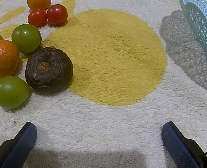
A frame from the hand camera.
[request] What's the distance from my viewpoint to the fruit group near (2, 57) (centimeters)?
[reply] 11.6 centimeters.
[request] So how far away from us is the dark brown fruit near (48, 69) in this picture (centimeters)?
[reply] 11.8 centimeters.
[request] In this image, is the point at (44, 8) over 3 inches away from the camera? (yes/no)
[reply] Yes.
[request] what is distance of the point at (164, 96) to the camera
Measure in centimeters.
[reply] 12.7 centimeters.
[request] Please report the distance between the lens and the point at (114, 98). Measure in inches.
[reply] 5.0 inches.
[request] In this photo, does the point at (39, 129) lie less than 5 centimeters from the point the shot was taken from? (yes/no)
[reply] No.
